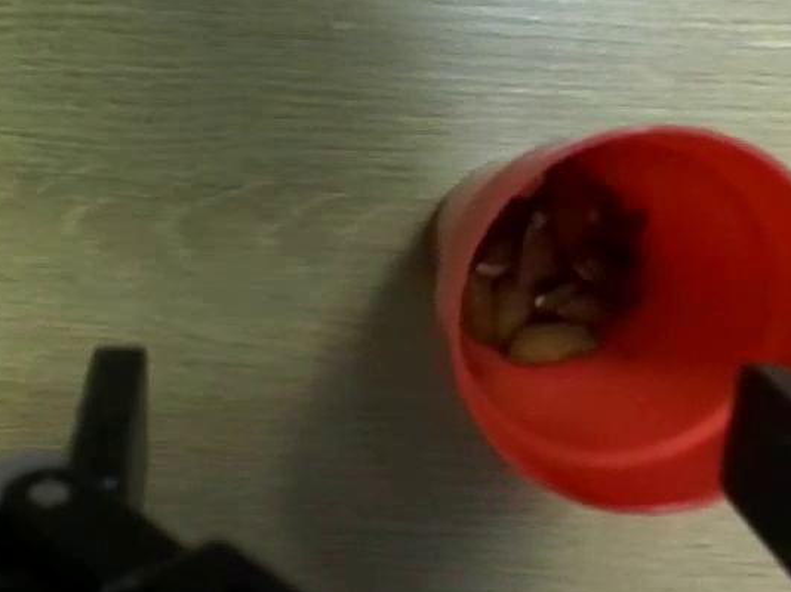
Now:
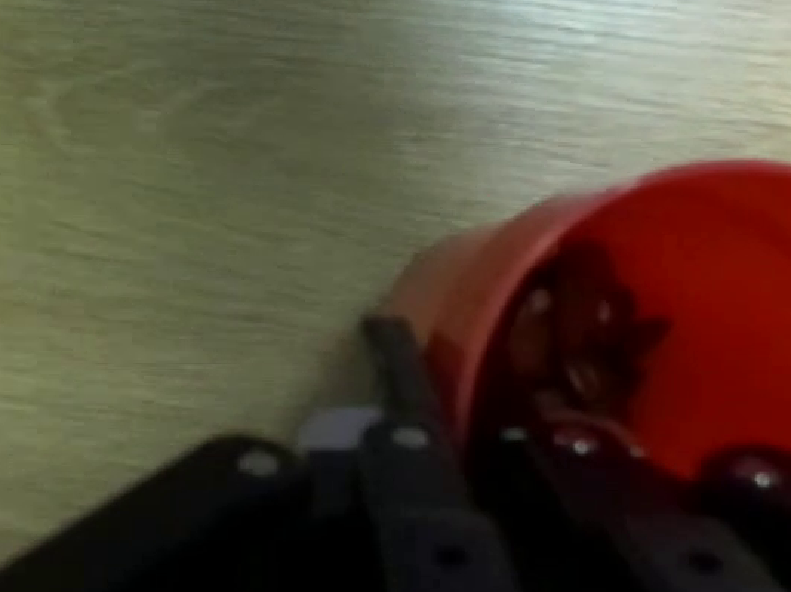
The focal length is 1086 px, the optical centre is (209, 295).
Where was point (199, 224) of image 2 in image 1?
[322, 325]
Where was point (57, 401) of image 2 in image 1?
[203, 498]
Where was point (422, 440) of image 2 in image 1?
on the gripper
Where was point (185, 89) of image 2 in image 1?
[299, 203]
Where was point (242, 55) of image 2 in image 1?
[349, 167]
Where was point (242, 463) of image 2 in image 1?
on the gripper
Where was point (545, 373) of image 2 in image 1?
moved
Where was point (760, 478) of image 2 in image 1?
on the gripper
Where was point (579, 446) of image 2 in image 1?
on the gripper
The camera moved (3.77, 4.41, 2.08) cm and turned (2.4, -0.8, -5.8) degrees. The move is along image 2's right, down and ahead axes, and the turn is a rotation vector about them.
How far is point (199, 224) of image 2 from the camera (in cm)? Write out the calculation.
In image 1: (322, 325)
Lens distortion: small
With the camera's turn undone = (322, 325) rotated by (-2.4, 0.8, 5.8) degrees = (332, 383)
Shift in y = 383 − 224 = 159 px
Pixels from centre = 383 − 295 = 88 px
Depth = (focal length × move down − pixels from centre × move ahead) ÷ shift = (1086 × 4.41 − 88 × 2.08) ÷ 159 = (4789.26 − 183.04) ÷ 159 = 4606.22 ÷ 159 = 29.0 cm
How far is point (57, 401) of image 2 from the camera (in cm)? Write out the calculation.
In image 1: (203, 498)
Lens distortion: small
With the camera's turn undone = (203, 498) rotated by (-2.4, 0.8, 5.8) degrees = (195, 544)
Shift in y = 544 − 401 = 143 px
Pixels from centre = 544 − 295 = 249 px
Depth = (focal length × move down − pixels from centre × move ahead) ÷ shift = (1086 × 4.41 − 249 × 2.08) ÷ 143 = (4789.26 − 517.92) ÷ 143 = 4271.34 ÷ 143 = 29.9 cm
